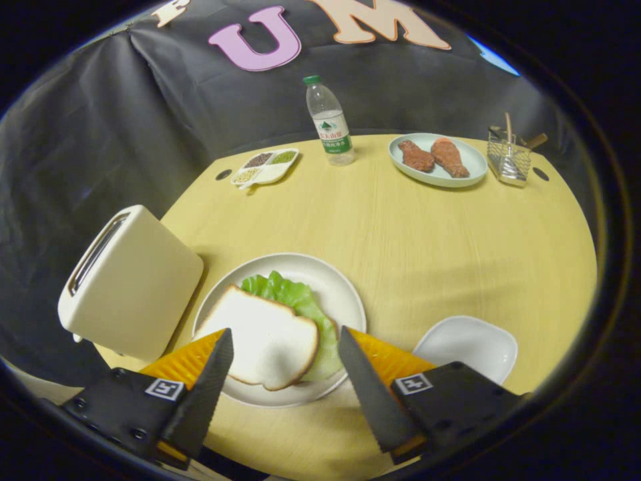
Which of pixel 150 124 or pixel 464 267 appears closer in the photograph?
pixel 464 267

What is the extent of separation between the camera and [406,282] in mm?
255

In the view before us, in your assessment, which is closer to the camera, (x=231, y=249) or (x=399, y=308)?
(x=399, y=308)

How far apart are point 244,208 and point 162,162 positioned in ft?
1.983

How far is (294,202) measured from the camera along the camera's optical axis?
1.333ft

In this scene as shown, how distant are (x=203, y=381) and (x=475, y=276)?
0.304m

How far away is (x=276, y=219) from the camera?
0.386m

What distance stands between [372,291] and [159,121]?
3.286 ft

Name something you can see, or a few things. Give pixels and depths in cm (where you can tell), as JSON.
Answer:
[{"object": "white bread slice", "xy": [264, 338]}, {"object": "crinkled green leafy greens", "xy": [292, 297], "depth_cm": 23.7}, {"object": "small empty white tray", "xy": [466, 343]}, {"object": "cream toaster", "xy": [132, 280], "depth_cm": 19.0}, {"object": "round white plate", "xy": [337, 288], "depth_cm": 25.3}, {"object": "yellow wooden tabletop", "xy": [422, 234], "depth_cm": 29.4}]

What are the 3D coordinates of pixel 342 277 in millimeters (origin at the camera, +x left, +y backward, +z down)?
(-27, -250, 49)

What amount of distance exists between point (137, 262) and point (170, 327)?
0.126 meters

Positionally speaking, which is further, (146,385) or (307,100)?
(307,100)

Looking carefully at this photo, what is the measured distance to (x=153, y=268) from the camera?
0.223m

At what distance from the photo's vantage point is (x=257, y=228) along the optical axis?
380 millimetres

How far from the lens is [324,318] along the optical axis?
213 millimetres

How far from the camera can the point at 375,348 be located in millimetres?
113

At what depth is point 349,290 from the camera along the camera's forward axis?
24.1 cm

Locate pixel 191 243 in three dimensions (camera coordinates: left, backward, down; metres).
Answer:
(0.263, -0.395, 0.005)
